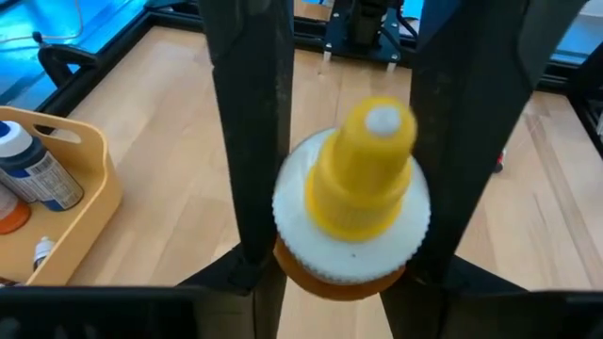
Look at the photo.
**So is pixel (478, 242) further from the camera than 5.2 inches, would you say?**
yes

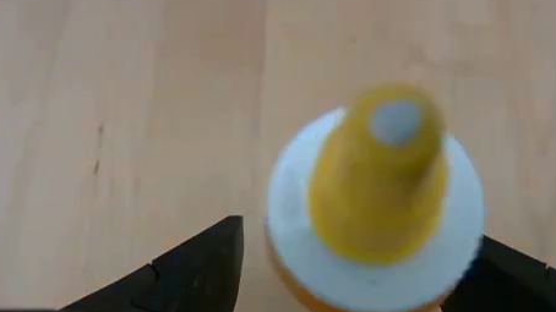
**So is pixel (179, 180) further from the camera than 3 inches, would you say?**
yes

